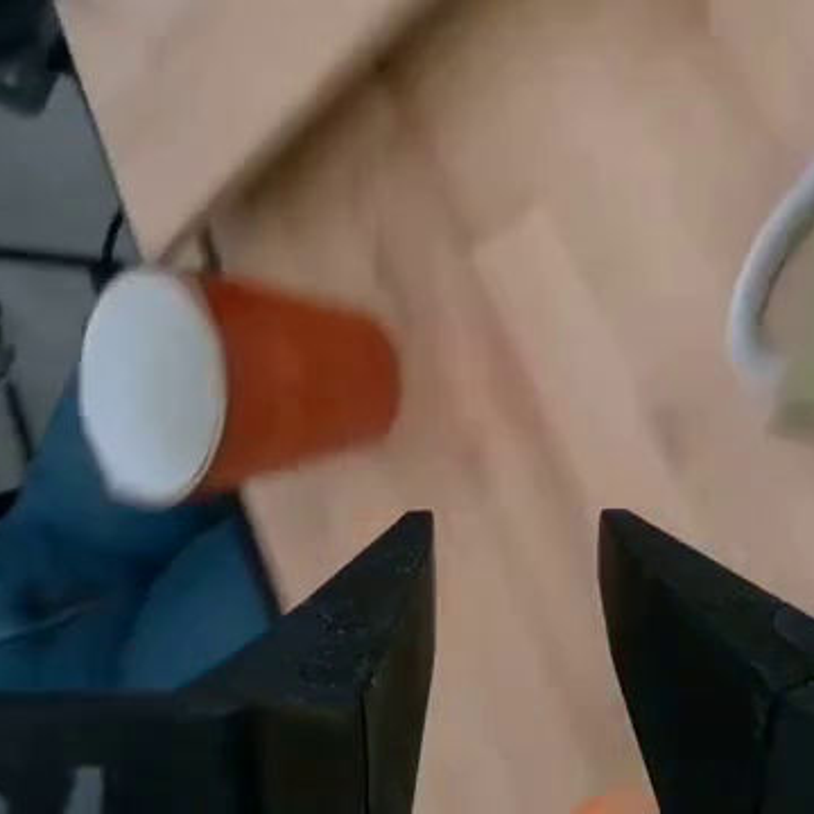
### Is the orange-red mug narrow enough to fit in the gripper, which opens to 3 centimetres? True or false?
False

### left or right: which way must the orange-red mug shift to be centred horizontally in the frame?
Right

